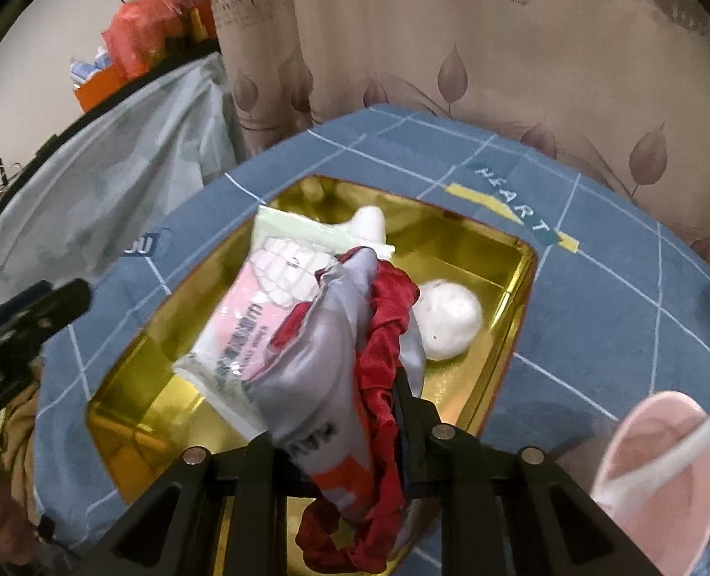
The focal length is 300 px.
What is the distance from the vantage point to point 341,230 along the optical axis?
0.602ft

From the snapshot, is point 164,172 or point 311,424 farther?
point 164,172

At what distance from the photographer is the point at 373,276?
0.379ft

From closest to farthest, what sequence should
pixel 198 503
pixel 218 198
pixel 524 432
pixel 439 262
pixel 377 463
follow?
pixel 198 503 < pixel 377 463 < pixel 524 432 < pixel 439 262 < pixel 218 198

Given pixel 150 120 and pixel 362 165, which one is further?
pixel 150 120

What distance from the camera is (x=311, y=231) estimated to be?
17.0cm

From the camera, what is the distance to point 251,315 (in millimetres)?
145

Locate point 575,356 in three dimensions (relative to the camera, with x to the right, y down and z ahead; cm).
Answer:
(14.4, 4.3, 15.1)

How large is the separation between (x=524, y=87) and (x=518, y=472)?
0.389 meters

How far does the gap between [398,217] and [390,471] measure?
0.160m

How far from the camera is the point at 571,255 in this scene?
20.1 cm

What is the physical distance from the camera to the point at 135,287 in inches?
9.12

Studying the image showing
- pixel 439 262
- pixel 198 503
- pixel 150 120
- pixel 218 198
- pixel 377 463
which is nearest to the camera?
pixel 198 503

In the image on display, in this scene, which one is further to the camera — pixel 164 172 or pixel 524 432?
pixel 164 172

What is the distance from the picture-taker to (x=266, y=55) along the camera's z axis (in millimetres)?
414

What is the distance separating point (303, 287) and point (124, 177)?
2.084 feet

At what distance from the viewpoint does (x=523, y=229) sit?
0.734 ft

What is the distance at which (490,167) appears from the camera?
0.935ft

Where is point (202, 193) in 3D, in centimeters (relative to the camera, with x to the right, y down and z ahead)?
(-17.1, -10.7, 29.2)

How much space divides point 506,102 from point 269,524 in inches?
16.93

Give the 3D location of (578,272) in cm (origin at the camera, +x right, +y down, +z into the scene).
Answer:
(17.9, -1.4, 18.9)

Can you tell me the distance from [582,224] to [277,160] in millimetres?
336

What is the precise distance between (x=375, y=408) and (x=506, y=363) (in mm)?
64
